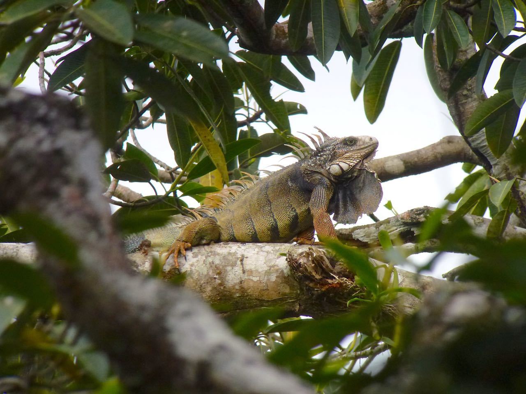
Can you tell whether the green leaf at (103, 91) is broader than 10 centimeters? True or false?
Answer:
false
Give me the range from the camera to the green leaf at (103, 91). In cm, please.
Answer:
97.5 centimeters
